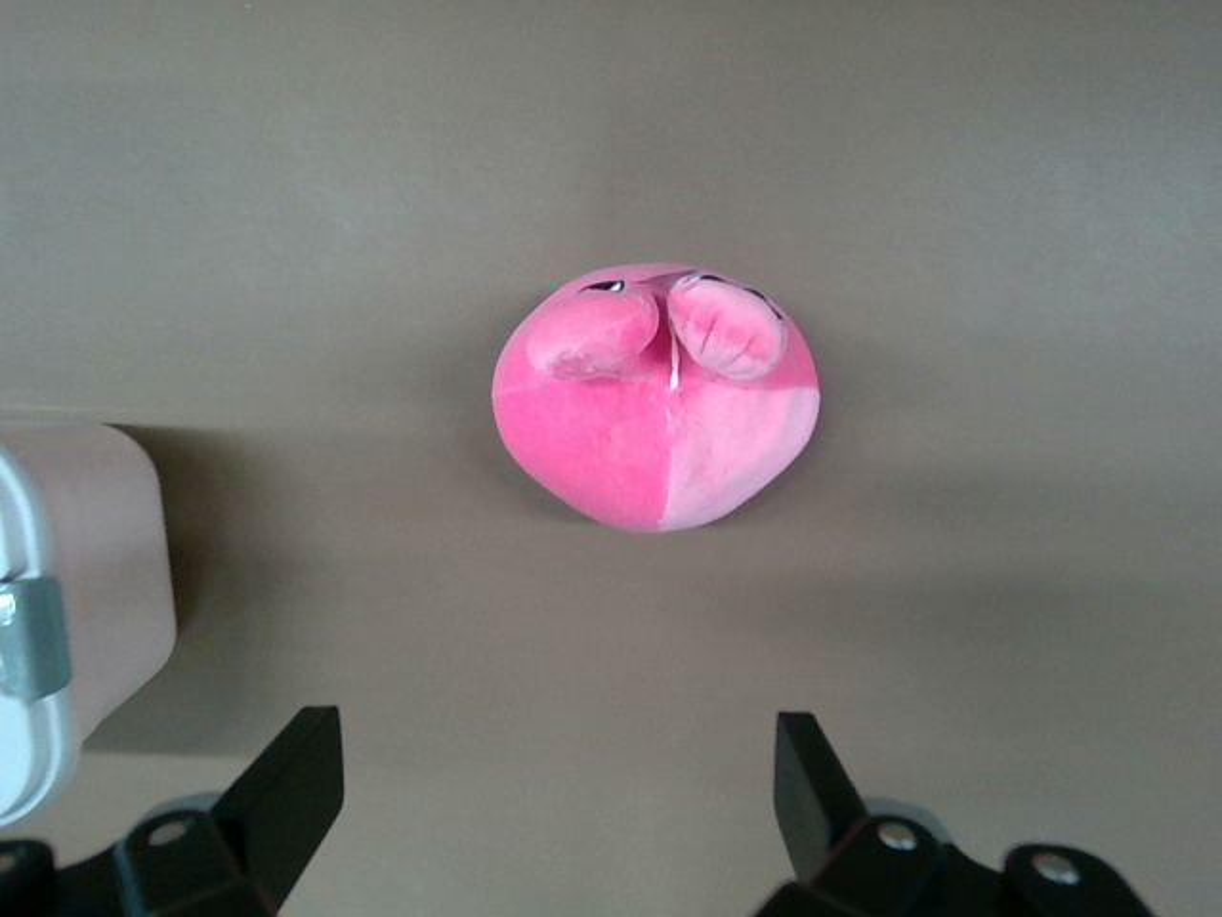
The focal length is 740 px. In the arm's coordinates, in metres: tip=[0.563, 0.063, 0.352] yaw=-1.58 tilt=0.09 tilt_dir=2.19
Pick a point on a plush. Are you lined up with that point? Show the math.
Plush: at (655, 390)
Where the gripper would land: (621, 501)
Offset right in the image ≈ 0.018 m
Offset up in the image ≈ 0.060 m
Image right, in the arm's axes = (cos(yaw), sin(yaw)) = (cos(-1.58), sin(-1.58)) = (-0.009, -1.000)
Image up, in the arm's axes = (-sin(yaw), cos(yaw)) = (1.000, -0.009)
Move = offset right × image right + offset up × image up = 0.018 × (-0.009, -1.000) + 0.060 × (1.000, -0.009) = (0.060, -0.019) m
Goal = tip + move = (0.563, 0.063) + (0.060, -0.019) = (0.623, 0.044) m
Distance to move = √(0.060² + (-0.019)²) = 0.063 m
Lined up (within 0.02 m)? 0.063 ≥ 0.02, so no
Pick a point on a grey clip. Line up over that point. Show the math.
Grey clip: at (35, 667)
Where the gripper would land: (621, 501)
Offset right in the image ≈ -0.310 m
Offset up in the image ≈ -0.083 m
Image right, in the arm's axes = (cos(yaw), sin(yaw)) = (cos(-1.58), sin(-1.58)) = (-0.009, -1.000)
Image up, in the arm's axes = (-sin(yaw), cos(yaw)) = (1.000, -0.009)
Move = offset right × image right + offset up × image up = -0.310 × (-0.009, -1.000) + (-0.083) × (1.000, -0.009) = (-0.080, 0.311) m
Goal = tip + move = (0.563, 0.063) + (-0.080, 0.311) = (0.483, 0.374) m
Distance to move = √((-0.080)² + 0.311²) = 0.321 m
Lined up before moving (within 0.02 m)? 0.321 ≥ 0.02, so no
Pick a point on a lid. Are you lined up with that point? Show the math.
Lid: at (41, 746)
Where the gripper would land: (621, 501)
Offset right in the image ≈ -0.318 m
Offset up in the image ≈ -0.131 m
Image right, in the arm's axes = (cos(yaw), sin(yaw)) = (cos(-1.58), sin(-1.58)) = (-0.009, -1.000)
Image up, in the arm's axes = (-sin(yaw), cos(yaw)) = (1.000, -0.009)
Move = offset right × image right + offset up × image up = -0.318 × (-0.009, -1.000) + (-0.131) × (1.000, -0.009) = (-0.128, 0.319) m
Goal = tip + move = (0.563, 0.063) + (-0.128, 0.319) = (0.435, 0.382) m
Distance to move = √((-0.128)² + 0.319²) = 0.344 m
Lined up (within 0.02 m)? 0.344 ≥ 0.02, so no
